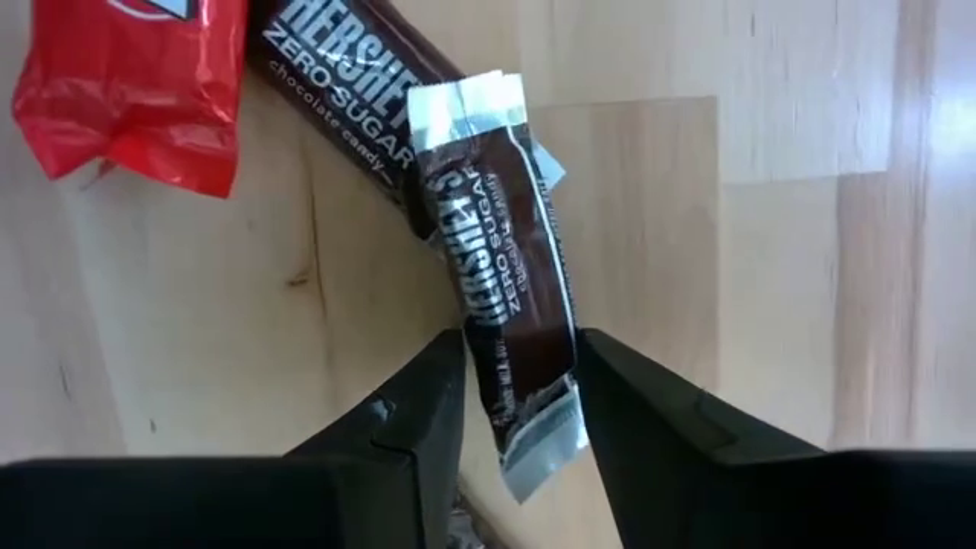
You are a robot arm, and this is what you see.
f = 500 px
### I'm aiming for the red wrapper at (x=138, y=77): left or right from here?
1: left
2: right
1

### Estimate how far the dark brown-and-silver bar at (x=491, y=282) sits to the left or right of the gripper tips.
0.9 centimetres left

